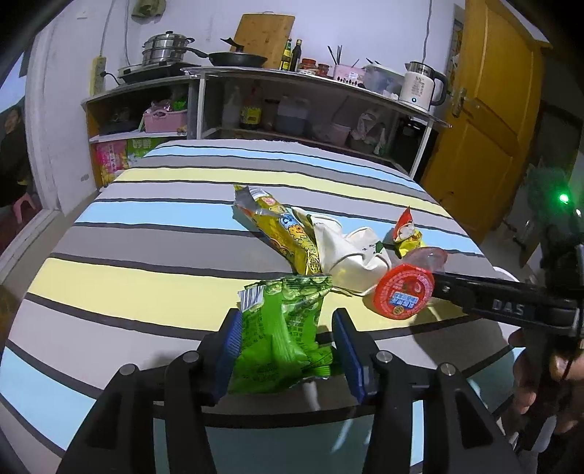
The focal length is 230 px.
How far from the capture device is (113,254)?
0.492 ft

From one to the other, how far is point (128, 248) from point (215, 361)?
0.486ft

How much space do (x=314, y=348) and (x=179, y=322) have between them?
8.3 cm

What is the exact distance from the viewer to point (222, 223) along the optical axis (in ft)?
0.678

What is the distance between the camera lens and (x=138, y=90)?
0.728 metres

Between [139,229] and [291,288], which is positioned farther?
[139,229]

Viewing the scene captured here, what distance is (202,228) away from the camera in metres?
0.195

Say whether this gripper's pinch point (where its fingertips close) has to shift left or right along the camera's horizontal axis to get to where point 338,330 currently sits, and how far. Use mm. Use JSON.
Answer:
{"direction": "right", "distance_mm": 24}

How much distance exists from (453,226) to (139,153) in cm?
130.5

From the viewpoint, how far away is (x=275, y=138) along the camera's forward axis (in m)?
1.142

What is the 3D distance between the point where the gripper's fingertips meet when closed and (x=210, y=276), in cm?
6.7

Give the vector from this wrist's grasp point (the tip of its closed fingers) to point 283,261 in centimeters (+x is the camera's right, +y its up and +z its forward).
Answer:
(-0.5, 2.9, 5.2)

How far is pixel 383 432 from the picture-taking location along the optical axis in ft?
0.137

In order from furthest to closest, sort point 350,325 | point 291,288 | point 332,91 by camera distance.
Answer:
point 332,91 > point 291,288 > point 350,325

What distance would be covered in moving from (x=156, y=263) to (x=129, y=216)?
0.087 meters

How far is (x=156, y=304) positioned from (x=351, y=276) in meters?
0.134

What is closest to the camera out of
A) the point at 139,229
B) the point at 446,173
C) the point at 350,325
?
the point at 350,325

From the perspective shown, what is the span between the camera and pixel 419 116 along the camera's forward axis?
728mm

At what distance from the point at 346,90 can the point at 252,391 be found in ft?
3.315

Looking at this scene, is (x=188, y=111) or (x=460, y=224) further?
(x=460, y=224)

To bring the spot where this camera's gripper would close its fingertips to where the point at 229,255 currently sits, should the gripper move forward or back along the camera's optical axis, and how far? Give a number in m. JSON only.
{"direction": "forward", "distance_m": 0.046}

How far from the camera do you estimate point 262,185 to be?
0.279 meters

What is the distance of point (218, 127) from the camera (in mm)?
1020

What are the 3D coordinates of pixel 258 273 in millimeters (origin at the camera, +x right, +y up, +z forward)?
(-24, -14, 169)

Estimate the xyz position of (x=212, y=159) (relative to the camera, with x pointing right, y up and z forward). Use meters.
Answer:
(-0.125, 0.155, 0.325)

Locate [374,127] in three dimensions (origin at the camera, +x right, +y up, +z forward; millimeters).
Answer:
(466, 703, 1024)

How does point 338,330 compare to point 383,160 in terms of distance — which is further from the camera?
point 383,160
